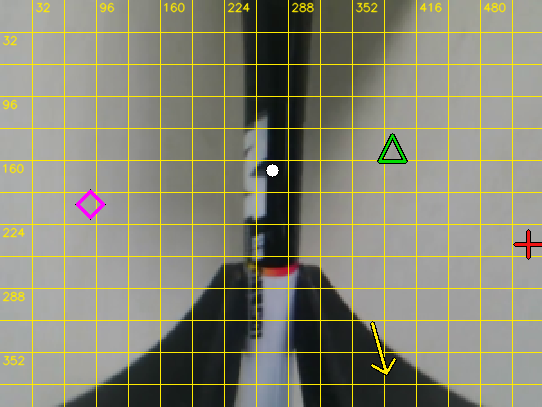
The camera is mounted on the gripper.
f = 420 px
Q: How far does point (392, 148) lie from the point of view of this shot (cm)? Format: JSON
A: {"value_cm": 12.4}
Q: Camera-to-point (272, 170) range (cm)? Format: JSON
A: {"value_cm": 8.7}
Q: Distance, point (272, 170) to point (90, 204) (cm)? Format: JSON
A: {"value_cm": 8.7}
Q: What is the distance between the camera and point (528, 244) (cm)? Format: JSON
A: {"value_cm": 13.0}
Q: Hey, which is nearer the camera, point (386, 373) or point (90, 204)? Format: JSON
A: {"value": "point (386, 373)"}
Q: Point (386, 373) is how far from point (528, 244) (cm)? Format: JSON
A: {"value_cm": 8.8}
